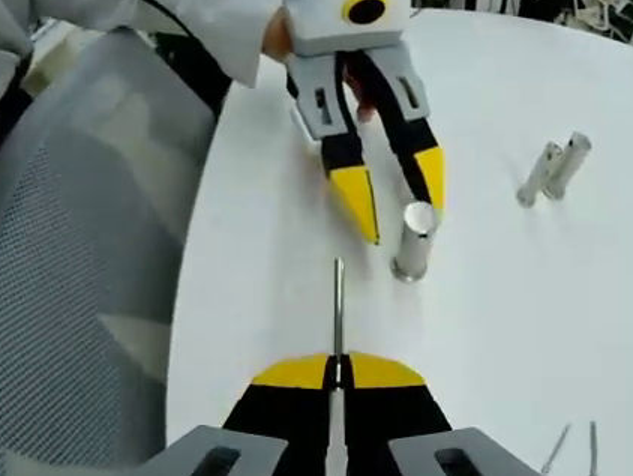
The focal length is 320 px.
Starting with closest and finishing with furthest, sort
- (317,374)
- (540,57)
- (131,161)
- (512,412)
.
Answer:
(317,374)
(512,412)
(131,161)
(540,57)

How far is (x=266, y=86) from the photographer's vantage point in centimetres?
35.0

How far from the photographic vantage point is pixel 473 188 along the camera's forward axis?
23.8 cm

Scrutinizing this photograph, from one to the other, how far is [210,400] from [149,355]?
0.08 metres

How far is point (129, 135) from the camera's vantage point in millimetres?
244

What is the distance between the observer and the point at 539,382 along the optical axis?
156 millimetres

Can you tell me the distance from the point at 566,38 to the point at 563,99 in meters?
0.28

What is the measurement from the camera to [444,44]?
0.36 metres

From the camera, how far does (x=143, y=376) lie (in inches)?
8.18

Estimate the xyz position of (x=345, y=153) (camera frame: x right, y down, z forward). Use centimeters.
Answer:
(1.7, -5.0, 18.2)

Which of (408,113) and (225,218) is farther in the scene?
(225,218)

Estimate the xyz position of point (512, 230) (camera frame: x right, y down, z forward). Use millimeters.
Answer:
(152, -3, 214)

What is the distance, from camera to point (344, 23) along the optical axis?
15.0 centimetres

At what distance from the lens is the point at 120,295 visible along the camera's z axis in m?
0.22

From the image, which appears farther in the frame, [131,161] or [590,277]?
[131,161]

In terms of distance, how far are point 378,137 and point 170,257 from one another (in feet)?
0.74

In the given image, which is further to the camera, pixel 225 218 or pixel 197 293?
pixel 225 218

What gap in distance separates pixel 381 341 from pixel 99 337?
20.3cm

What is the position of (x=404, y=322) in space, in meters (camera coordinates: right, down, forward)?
(0.056, 0.055, 0.195)

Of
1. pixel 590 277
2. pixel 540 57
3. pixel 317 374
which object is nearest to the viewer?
pixel 317 374

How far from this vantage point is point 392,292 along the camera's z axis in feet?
0.68

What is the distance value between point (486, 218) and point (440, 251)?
51mm

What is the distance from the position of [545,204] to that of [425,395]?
22.9 centimetres
